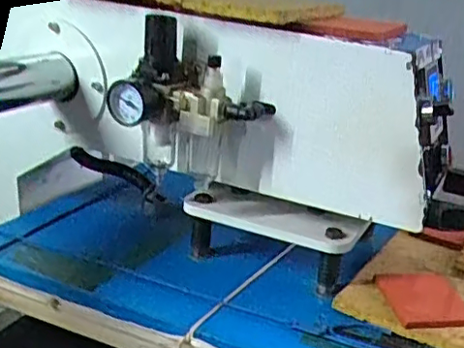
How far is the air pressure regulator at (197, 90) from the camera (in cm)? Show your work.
Edges: (147, 15), (258, 119)
Physical span ~ 14.0 cm
Span in pixels = sqrt((258 - 147)**2 + (119 - 15)**2) = 152 px
Focal length ~ 590 px
Depth = focal length * physical span / span in pixels = 590 * 14.0 / 152 = 54.3 cm
